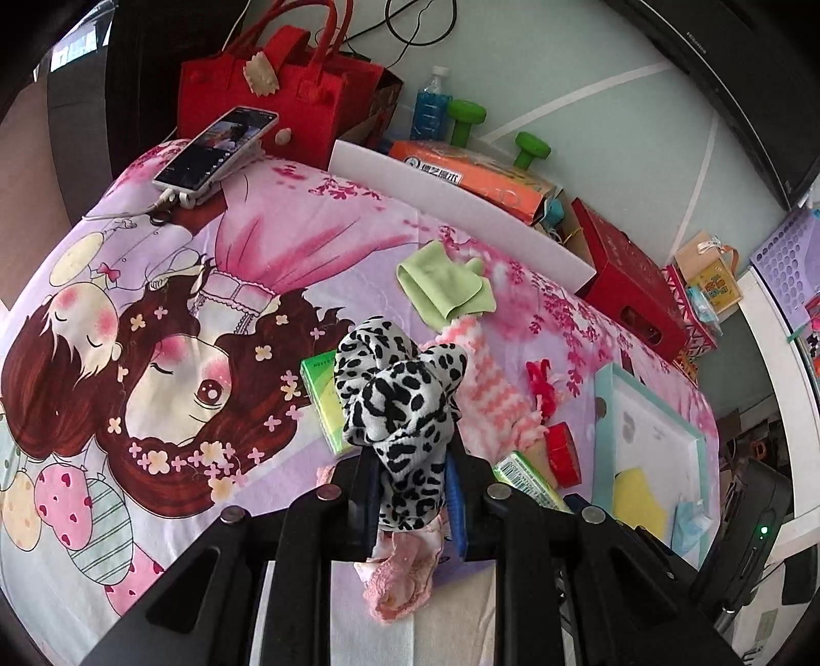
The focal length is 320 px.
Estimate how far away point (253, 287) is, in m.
0.222
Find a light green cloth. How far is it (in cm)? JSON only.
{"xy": [445, 290], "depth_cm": 26.2}
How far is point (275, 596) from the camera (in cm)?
4.2
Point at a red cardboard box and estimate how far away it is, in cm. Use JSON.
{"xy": [628, 290], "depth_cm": 44.9}
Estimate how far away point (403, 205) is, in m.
0.351
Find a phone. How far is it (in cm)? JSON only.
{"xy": [206, 158], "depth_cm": 23.3}
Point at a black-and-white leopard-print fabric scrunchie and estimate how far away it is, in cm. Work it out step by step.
Position in the image: (394, 389)
Opposite edges: (345, 418), (453, 432)
Apparent span = sqrt((453 - 345)^2 + (432 - 418)^2) = 109 px
Actual span ≈ 3.6 cm
Distance = focal length * actual span / apparent span = 320 * 3.6 / 109 = 10.6 cm
